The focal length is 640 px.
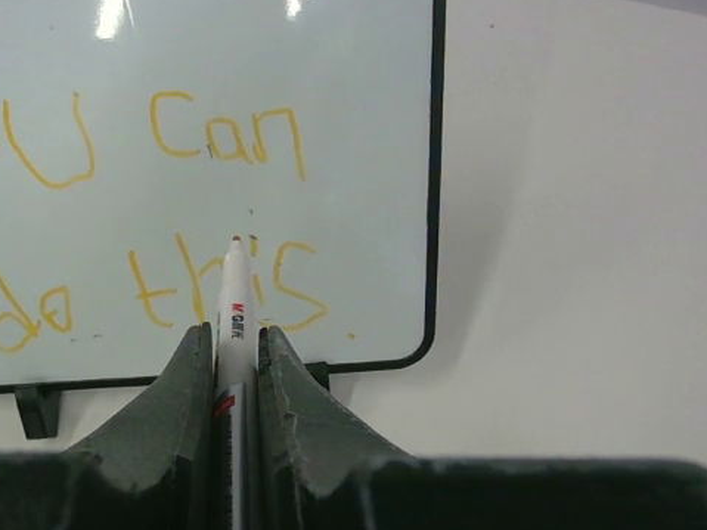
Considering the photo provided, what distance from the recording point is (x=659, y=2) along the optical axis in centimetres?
61.2

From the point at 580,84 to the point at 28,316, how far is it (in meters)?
0.448

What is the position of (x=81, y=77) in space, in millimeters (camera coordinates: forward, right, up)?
(274, -123, 86)

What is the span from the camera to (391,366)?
35.0cm

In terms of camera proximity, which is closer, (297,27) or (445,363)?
(297,27)

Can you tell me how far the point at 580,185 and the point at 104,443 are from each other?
0.453 meters

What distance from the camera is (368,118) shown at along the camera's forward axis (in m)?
0.299

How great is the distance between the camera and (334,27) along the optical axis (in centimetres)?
28.2

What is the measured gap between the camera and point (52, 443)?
1.096ft

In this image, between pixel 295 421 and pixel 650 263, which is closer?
pixel 295 421

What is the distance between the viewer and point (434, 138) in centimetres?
30.7

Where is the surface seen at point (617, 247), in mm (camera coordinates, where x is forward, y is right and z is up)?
(453, 170, 12)

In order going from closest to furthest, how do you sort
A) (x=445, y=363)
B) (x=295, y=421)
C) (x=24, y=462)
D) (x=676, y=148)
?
(x=24, y=462), (x=295, y=421), (x=445, y=363), (x=676, y=148)

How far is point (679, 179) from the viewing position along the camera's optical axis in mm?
492

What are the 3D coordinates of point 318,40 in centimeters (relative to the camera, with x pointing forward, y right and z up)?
(28.3, -1.6, 9.9)

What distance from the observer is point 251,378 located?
124 millimetres

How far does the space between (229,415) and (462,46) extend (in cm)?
50.3

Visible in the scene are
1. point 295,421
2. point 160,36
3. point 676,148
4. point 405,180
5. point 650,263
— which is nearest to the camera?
point 295,421

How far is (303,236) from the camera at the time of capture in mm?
316

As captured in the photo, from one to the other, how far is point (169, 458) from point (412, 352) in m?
0.282

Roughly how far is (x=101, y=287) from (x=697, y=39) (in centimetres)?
53.1

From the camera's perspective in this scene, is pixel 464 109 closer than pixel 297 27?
No

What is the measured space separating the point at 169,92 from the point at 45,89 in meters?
0.057
